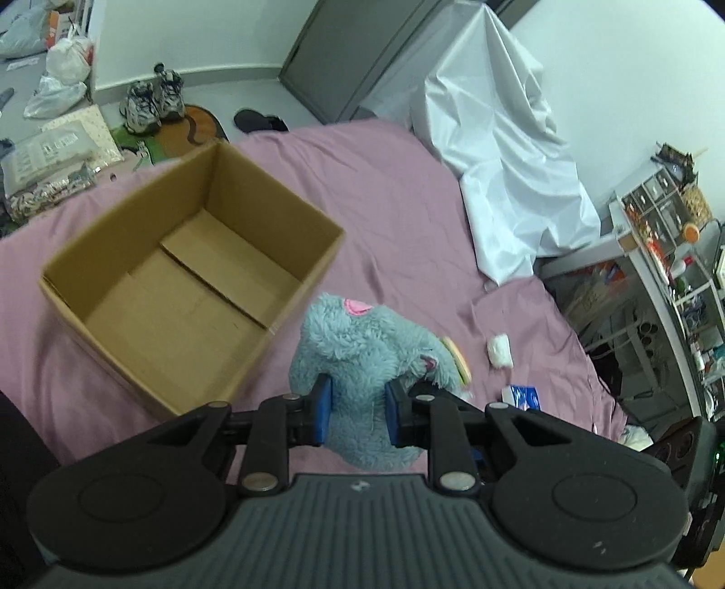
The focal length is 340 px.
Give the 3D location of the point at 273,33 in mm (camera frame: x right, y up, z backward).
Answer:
(-374, 1181, -1099)

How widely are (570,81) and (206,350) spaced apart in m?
1.140

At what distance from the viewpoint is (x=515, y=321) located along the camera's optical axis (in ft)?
1.673

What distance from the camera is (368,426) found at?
5.50 inches

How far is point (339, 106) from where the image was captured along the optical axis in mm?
1278

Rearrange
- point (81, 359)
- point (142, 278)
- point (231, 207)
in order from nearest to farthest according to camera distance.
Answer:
point (81, 359) < point (142, 278) < point (231, 207)

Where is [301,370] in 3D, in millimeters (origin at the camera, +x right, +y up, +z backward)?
(-27, -32, -156)

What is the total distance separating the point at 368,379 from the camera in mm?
139

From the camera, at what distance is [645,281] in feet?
1.646

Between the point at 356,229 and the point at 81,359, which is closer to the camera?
the point at 81,359

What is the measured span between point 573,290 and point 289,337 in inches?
37.05

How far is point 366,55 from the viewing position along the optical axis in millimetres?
1085

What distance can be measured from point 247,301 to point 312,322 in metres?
0.175

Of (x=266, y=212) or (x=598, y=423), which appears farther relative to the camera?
(x=598, y=423)

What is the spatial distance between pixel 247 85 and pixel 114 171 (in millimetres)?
809

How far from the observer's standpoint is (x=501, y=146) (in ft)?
2.302

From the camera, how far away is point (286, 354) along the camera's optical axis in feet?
1.009

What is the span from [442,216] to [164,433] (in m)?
0.538

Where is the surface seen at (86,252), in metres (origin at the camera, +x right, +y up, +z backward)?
(-0.196, 0.036, -0.182)

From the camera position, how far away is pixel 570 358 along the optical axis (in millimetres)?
557

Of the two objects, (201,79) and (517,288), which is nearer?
(517,288)

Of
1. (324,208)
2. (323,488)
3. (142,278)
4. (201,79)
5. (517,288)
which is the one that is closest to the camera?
(323,488)

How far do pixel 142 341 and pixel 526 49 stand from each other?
1.189 m
